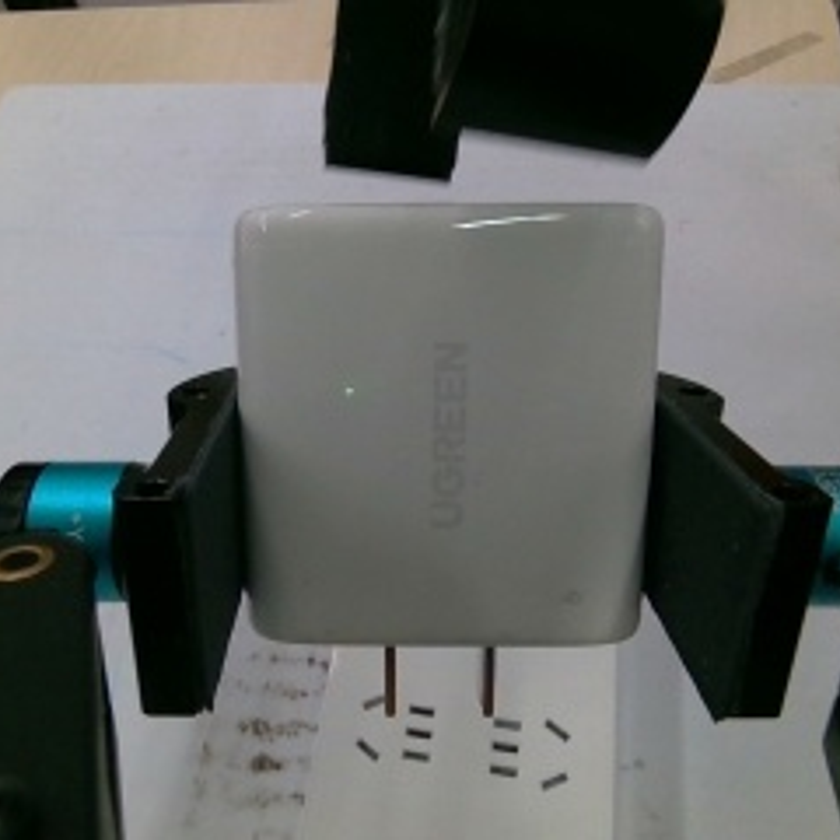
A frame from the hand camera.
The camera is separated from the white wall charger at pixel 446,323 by 8 centimetres.
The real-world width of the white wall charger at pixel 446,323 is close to 5 centimetres.
